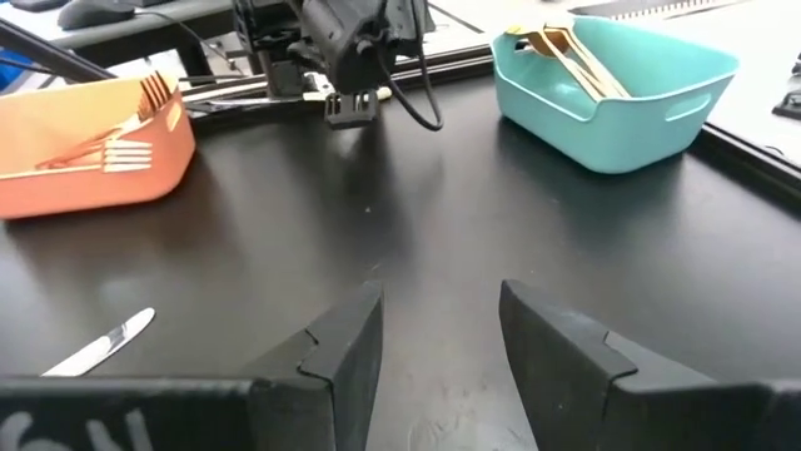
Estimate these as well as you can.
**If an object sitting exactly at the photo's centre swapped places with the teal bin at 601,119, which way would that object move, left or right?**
right

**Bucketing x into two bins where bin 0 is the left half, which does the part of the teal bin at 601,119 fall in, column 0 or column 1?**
column 1

